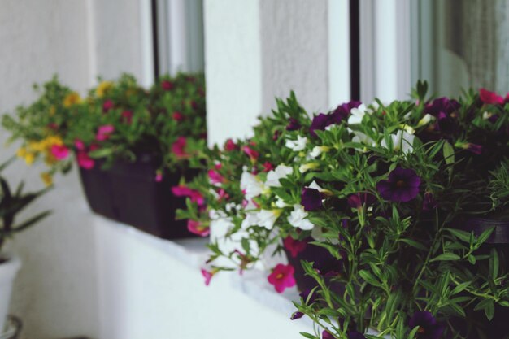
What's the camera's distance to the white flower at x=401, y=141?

36.4 inches

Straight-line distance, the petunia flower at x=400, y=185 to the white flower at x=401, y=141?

2.0 inches

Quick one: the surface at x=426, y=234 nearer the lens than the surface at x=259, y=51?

Yes

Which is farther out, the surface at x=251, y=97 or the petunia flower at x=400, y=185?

The surface at x=251, y=97

